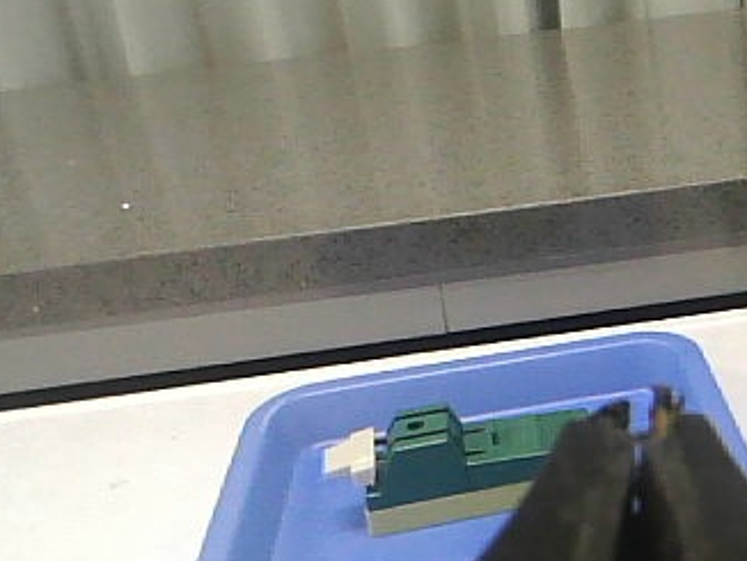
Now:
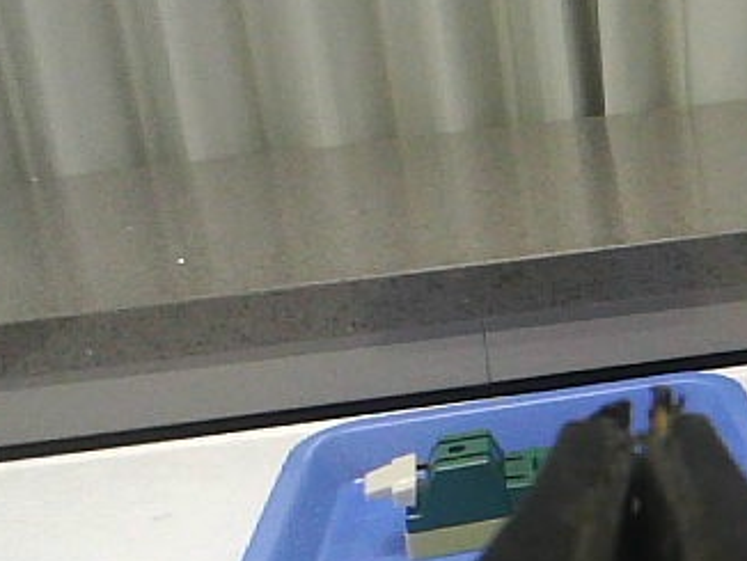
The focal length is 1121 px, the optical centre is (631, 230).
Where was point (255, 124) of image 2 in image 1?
[197, 37]
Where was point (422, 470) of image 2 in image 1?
[381, 445]
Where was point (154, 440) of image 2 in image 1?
[107, 393]
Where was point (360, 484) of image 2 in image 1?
[319, 457]
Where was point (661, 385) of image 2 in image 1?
[619, 345]
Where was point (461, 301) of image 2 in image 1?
[417, 254]
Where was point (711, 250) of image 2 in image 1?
[669, 202]
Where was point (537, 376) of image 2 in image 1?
[495, 326]
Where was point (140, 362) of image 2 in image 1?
[89, 318]
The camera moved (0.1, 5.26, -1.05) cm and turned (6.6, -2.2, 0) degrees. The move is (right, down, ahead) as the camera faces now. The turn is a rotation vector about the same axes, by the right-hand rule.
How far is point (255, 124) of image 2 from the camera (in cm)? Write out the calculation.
Same point in image 1: (197, 37)
Lens distortion: small
Corrected for the turn = (197, 37) rotated by (-6.6, 2.2, 0) degrees = (251, 170)
Parallax in y = 170 - 124 = 46 px
Pixels from centre = 170 - 230 = -60 px
Depth = (focal length × move down - pixels from centre × move ahead) / parallax = (1121 × 5.26 - (-60) × (-1.05)) / 46 = (5896.46 - 63) / 46 = 5833.46 / 46 = 126.8 cm
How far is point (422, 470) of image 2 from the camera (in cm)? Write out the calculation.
Same point in image 1: (381, 445)
Lens distortion: small
Corrected for the turn = (381, 445) rotated by (-6.6, 2.2, 0) degrees = (419, 580)
Parallax in y = 580 - 470 = 110 px
Pixels from centre = 580 - 230 = 350 px
Depth = (focal length × move down - pixels from centre × move ahead) / parallax = (1121 × 5.26 - 350 × (-1.05)) / 110 = (5896.46 - (-367.5)) / 110 = 6263.96 / 110 = 56.9 cm
